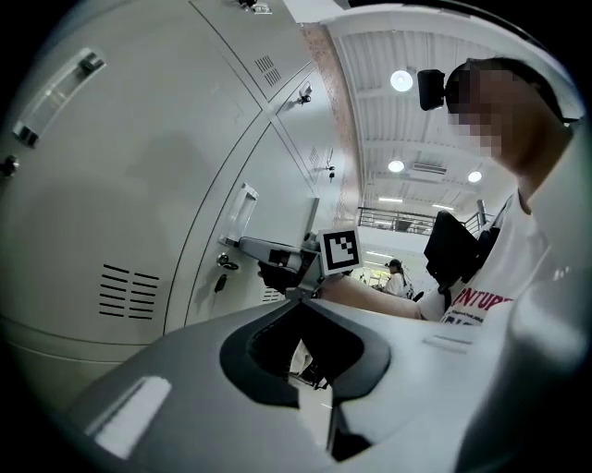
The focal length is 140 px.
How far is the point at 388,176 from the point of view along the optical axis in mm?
4885

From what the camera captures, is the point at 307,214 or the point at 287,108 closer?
the point at 287,108

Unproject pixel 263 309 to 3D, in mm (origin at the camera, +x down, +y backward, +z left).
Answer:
(51, -89, 23)

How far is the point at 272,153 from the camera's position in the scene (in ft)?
0.861

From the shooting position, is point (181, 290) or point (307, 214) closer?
point (181, 290)

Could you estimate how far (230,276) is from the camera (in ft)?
0.721

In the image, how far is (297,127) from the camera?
0.318m

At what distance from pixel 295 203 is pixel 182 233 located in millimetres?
281

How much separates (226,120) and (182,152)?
0.087 m

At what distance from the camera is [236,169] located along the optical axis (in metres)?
0.197

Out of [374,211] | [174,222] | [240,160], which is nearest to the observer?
[174,222]

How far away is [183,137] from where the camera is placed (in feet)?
0.387

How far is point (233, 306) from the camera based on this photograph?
0.228 meters

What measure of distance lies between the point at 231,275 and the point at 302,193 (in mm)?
294

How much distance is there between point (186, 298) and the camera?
0.150 meters

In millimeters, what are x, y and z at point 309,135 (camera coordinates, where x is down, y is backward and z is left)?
(-311, -379, -40)

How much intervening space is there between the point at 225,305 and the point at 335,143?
0.770 metres

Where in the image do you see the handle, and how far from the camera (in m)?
(240, 213), 0.221 m
